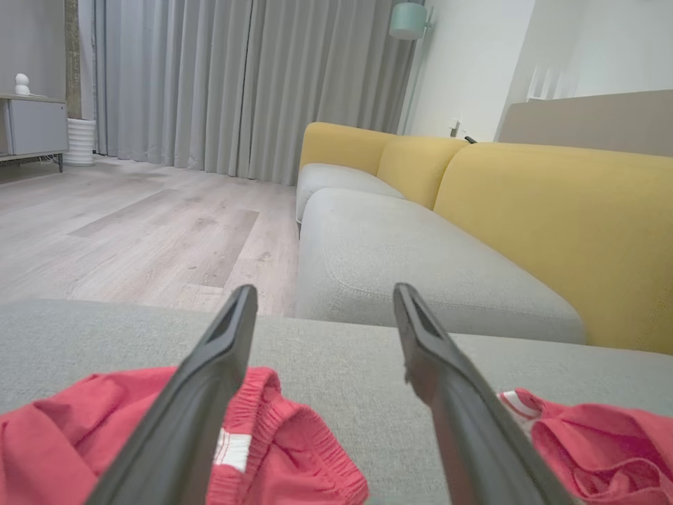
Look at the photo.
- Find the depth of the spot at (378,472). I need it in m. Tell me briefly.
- The distance between the lens and the spot at (378,472) is 0.215 meters.
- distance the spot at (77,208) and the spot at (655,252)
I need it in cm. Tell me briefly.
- distance from the spot at (77,208) to the spot at (655,252) is roughly 222.0 centimeters
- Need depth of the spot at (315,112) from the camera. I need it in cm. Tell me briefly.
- From the viewpoint of this photo, the spot at (315,112) is 339.7 centimeters away.
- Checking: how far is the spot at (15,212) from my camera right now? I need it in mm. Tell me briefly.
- Looking through the camera, the spot at (15,212) is about 1505 millimeters away.
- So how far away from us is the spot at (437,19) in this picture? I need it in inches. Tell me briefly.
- The distance between the lens and the spot at (437,19) is 112.4 inches.
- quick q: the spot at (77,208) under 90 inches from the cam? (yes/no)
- yes
